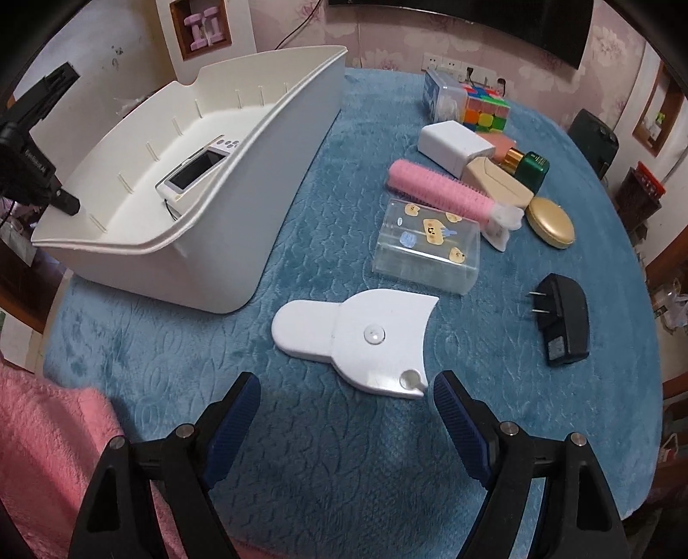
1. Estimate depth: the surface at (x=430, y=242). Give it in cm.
14.3 centimeters
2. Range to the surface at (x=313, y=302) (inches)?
5.6 inches
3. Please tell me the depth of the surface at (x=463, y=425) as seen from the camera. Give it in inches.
3.2 inches
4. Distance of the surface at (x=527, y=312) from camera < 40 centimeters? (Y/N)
Y
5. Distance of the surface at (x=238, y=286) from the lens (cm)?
13.9 centimeters
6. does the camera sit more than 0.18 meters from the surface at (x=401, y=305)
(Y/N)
N
